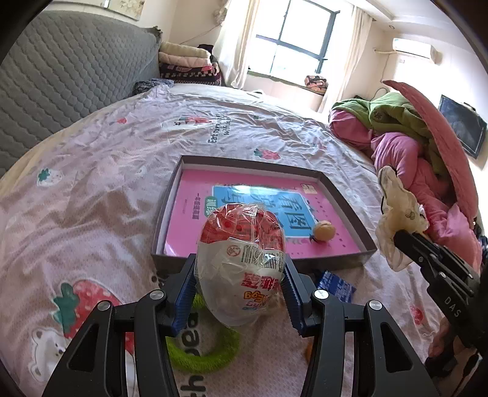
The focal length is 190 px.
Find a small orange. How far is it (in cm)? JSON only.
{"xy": [325, 230], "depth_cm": 24.6}
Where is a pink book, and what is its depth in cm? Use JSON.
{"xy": [195, 213], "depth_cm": 26.3}
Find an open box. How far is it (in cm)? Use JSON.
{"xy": [171, 195], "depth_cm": 26.3}
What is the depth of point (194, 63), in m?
1.327
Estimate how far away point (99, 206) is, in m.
0.222
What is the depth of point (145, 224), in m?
0.230
